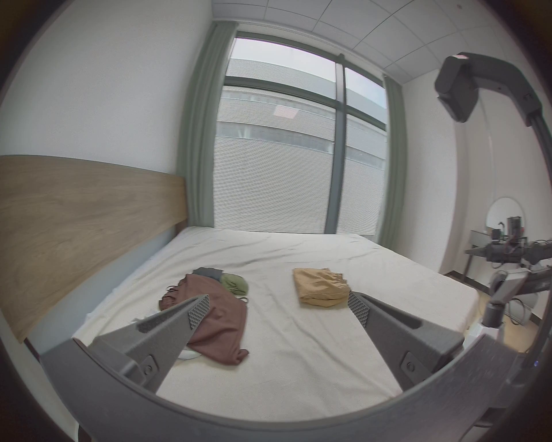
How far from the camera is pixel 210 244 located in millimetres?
983

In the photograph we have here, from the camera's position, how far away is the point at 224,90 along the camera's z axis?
1.270 metres

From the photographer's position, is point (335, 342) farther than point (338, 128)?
No

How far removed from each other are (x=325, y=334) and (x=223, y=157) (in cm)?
160.8

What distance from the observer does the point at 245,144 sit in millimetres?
1446

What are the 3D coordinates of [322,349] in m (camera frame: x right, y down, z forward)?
(0.131, 0.364, 0.330)

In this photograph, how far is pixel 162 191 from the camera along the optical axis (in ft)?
2.820

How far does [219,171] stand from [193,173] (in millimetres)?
280

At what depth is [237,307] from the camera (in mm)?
446

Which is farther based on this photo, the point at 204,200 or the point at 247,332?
the point at 204,200

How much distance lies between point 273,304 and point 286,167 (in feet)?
4.610

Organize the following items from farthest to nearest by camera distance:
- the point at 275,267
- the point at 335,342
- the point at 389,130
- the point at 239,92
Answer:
the point at 389,130
the point at 239,92
the point at 275,267
the point at 335,342

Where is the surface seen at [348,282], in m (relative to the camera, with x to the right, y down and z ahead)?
(0.375, 0.313, 0.689)

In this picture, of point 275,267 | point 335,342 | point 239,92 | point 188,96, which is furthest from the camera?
point 239,92

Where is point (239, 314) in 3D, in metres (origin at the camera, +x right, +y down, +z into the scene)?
(-0.115, 0.297, 0.418)

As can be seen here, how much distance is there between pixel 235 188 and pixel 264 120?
82.3 cm

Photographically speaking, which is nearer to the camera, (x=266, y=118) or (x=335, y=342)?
(x=335, y=342)

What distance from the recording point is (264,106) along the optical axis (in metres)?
1.406

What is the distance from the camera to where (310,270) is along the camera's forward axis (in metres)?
0.701

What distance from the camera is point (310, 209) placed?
174.7cm

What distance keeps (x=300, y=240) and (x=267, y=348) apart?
1.052 m

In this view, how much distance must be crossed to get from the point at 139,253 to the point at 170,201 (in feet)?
1.619

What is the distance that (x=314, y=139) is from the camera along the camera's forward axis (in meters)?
1.609
